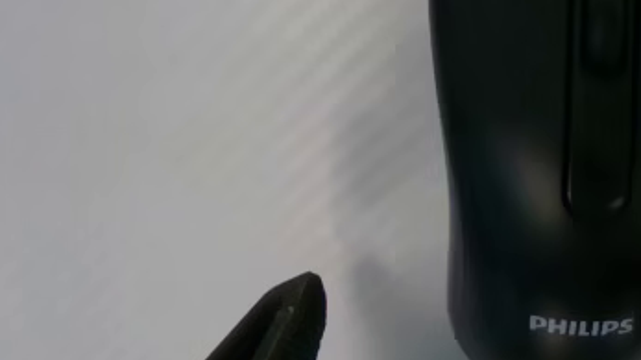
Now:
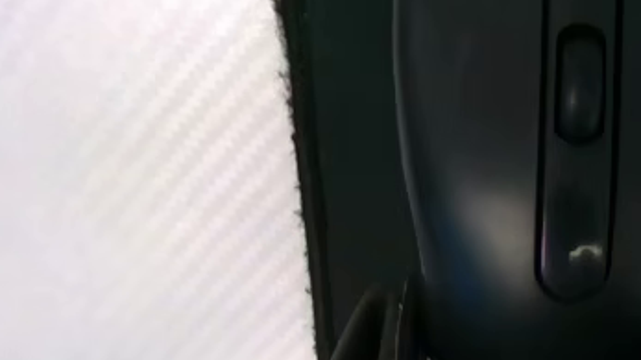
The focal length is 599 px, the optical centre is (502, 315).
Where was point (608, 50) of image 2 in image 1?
moved
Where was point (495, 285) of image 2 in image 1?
moved
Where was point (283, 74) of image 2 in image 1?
out of view
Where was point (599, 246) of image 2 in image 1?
moved
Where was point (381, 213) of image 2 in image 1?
out of view
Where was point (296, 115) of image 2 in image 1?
out of view
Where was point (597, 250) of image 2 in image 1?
moved
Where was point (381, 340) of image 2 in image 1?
on the gripper
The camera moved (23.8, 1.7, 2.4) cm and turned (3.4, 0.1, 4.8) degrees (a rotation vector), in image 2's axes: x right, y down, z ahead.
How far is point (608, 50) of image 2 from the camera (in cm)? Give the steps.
In image 1: it moved, so can't triangulate
Estimated depth ≈ 8.7 cm
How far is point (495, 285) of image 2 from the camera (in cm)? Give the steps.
In image 1: it moved, so can't triangulate
Estimated depth ≈ 9.7 cm
